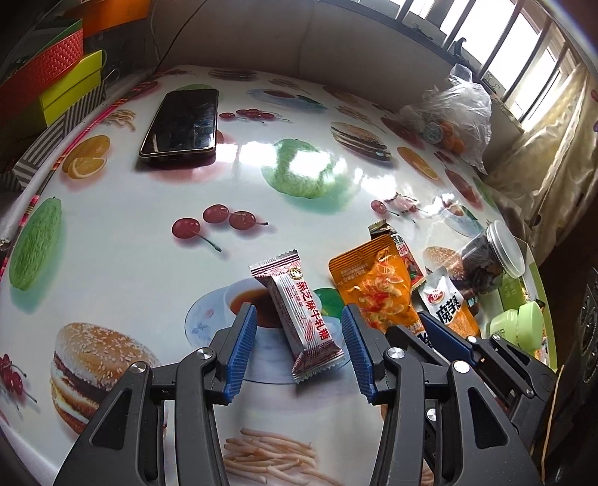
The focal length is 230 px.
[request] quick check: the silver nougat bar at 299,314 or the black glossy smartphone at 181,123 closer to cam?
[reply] The silver nougat bar
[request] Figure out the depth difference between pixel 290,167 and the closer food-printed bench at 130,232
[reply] 0.076 m
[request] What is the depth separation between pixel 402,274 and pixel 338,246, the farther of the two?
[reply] 0.026 m
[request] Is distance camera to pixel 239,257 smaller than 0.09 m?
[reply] Nope
